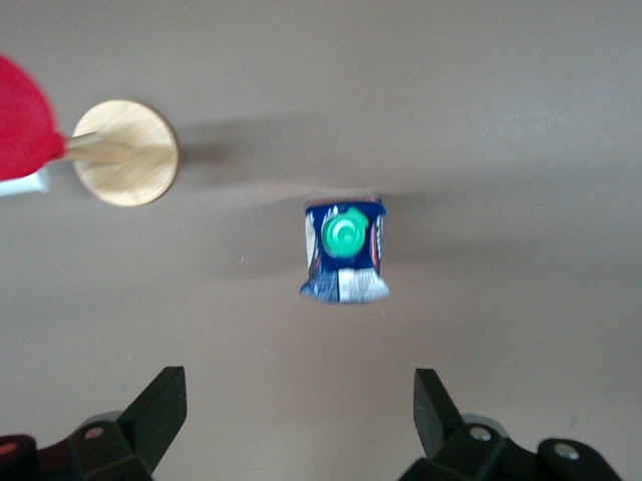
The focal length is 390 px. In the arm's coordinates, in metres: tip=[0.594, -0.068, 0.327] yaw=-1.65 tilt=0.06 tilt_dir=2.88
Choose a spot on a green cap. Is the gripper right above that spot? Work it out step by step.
Green cap: pixel (344, 229)
Spot straight below the gripper: (318, 256)
Error right in the image ~ 0.026 m
Error up in the image ~ 0.055 m
Image right, in the arm's axes = (cos(yaw), sin(yaw)) = (cos(-1.65), sin(-1.65)) = (-0.079, -0.997)
Image up, in the arm's axes = (-sin(yaw), cos(yaw)) = (0.997, -0.079)
Move = error right * image right + error up * image up = 0.026 * (-0.079, -0.997) + 0.055 * (0.997, -0.079) = (0.053, -0.030) m
Target = tip + move = (0.594, -0.068) + (0.053, -0.030) = (0.647, -0.098) m
Length of the move = sqrt(0.053**2 + (-0.030)**2) = 0.061 m
Lined up (within 0.02 m)? 0.061 >= 0.02, so no
